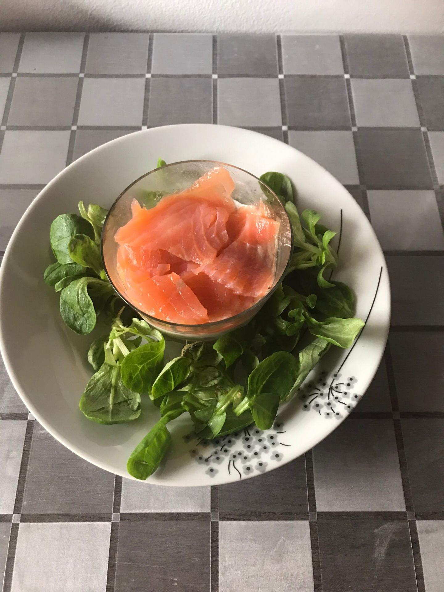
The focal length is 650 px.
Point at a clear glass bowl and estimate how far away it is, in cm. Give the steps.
Position in the image: (180, 183)
Edges: (111, 208), (286, 267)
Apparent size = sqrt((286 - 111)^2 + (267 - 208)^2) = 185 px
Actual size: about 9.7 cm
Depth = focal length * actual size / apparent size = 650 * 9.7 / 185 = 34.1 cm
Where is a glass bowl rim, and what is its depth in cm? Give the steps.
Position in the image: (212, 322)
Edges: (105, 217), (281, 283)
Apparent size = sqrt((281 - 105)^2 + (283 - 217)^2) = 188 px
Actual size: about 8.8 cm
Depth = focal length * actual size / apparent size = 650 * 8.8 / 188 = 30.4 cm
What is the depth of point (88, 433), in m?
0.321
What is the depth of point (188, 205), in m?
0.329
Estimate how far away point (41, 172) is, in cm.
45.3
